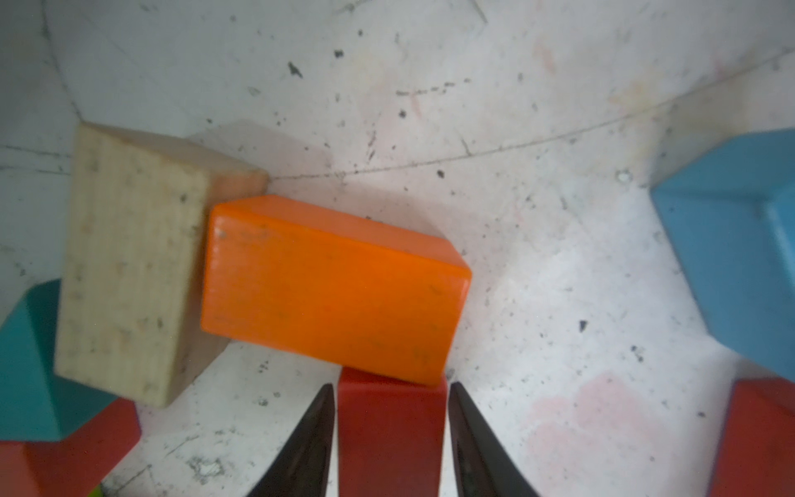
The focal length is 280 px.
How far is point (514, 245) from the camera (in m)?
0.090
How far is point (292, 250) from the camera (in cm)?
6.1
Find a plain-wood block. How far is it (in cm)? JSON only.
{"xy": [129, 266], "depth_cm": 6.2}
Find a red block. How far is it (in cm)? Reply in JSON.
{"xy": [390, 429], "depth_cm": 7.2}
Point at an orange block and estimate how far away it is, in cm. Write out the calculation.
Location: (332, 293)
Opposite edges: (207, 255), (459, 318)
Size in pixels = sqrt((459 - 207)**2 + (318 - 255)**2) = 260 px
True size ~ 5.8 cm
Distance = focal length * true size / size in pixels = 280 * 5.8 / 260 = 6.2 cm
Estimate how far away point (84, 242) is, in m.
0.061
